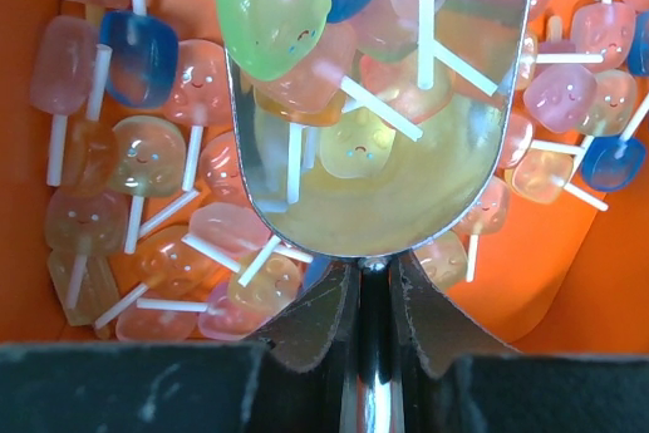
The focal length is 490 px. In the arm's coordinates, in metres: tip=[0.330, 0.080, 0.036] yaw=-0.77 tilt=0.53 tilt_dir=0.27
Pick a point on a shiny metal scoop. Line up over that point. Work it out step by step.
Shiny metal scoop: at (384, 213)
Going straight down, the gripper lands at: (362, 221)
Gap right in the picture: about -0.005 m, after correcting for the viewing angle (in raw pixels, the point is right of the landing spot)
Gap up in the picture: about 0.026 m
Picture right, in the arm's axes = (cos(yaw), sin(yaw)) = (cos(-0.77), sin(-0.77)) = (0.718, -0.696)
Picture up, in the arm's axes = (-sin(yaw), cos(yaw)) = (0.696, 0.718)
Move = gap right * picture right + gap up * picture up = -0.005 * (0.718, -0.696) + 0.026 * (0.696, 0.718) = (0.015, 0.022) m
Target = tip + move = (0.330, 0.080) + (0.015, 0.022) = (0.345, 0.102) m
Distance to move = sqrt(0.015^2 + 0.022^2) = 0.027 m
Lined up to begin with (within 0.02 m)? 0.027 >= 0.02, so no
